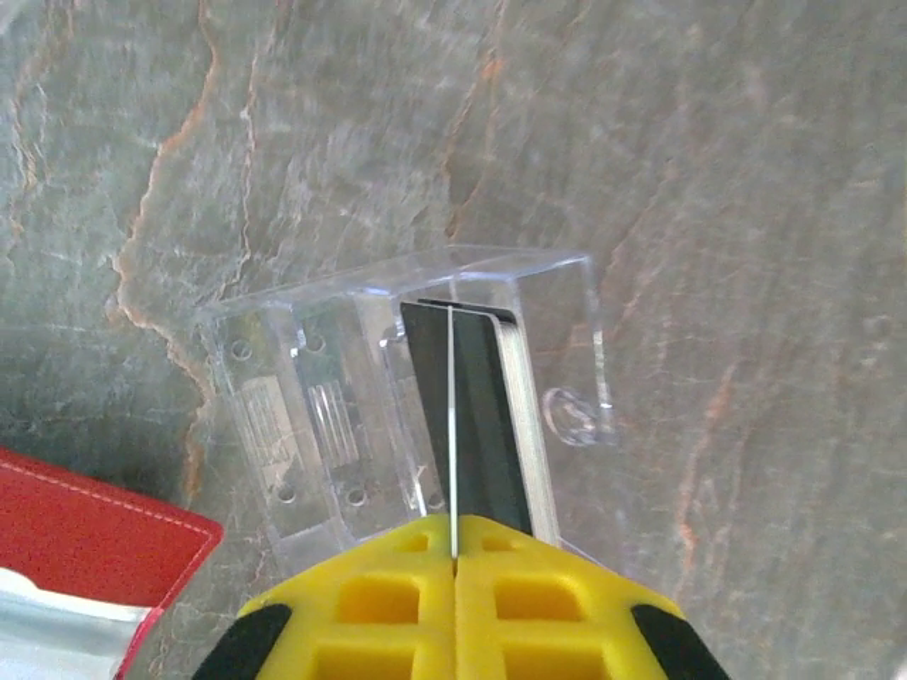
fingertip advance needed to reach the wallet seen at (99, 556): 2 inches.
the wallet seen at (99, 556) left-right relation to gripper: Left.
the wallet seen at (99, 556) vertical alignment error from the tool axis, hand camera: Down: 3 inches.
